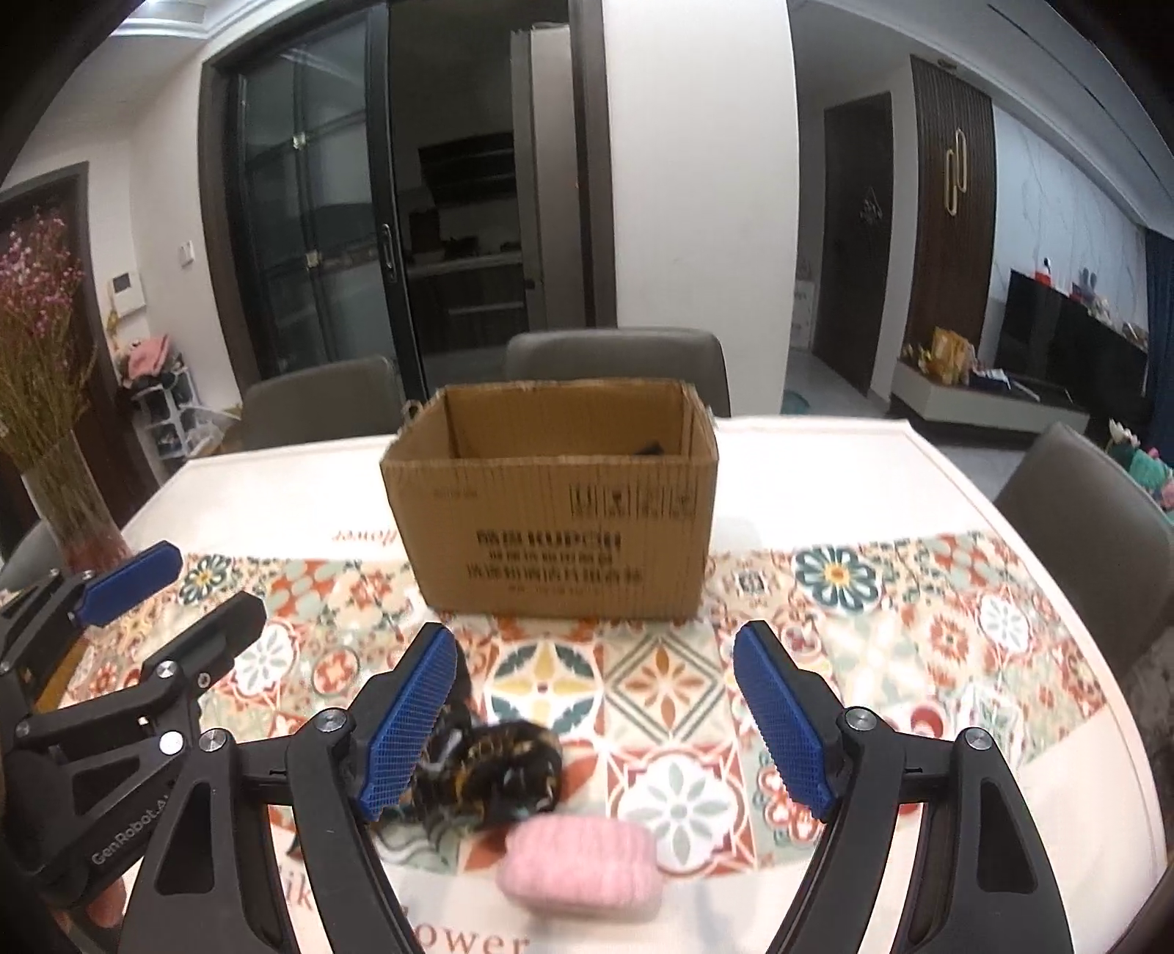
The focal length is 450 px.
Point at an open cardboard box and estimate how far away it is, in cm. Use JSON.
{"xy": [550, 514], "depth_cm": 29.9}
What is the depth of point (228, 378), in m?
1.382
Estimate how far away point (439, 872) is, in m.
0.198
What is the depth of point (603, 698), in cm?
30.7
